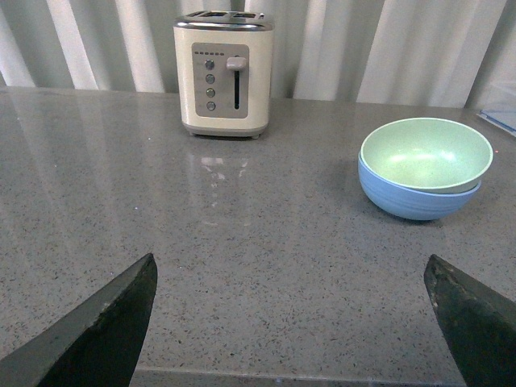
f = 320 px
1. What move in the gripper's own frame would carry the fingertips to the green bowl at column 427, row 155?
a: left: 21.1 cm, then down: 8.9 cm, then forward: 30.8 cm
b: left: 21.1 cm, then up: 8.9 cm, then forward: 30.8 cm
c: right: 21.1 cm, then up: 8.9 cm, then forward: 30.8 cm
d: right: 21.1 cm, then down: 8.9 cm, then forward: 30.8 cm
d
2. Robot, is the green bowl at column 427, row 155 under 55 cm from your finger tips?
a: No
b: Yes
b
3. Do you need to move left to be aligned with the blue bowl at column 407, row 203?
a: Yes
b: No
b
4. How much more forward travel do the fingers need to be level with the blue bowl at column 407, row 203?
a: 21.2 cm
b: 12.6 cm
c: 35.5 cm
a
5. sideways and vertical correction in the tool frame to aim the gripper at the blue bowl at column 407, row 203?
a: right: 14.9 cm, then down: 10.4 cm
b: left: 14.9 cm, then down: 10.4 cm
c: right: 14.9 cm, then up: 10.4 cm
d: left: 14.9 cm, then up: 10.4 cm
a
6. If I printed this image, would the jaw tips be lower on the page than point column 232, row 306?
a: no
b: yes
a
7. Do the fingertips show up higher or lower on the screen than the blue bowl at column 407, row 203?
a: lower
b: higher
a
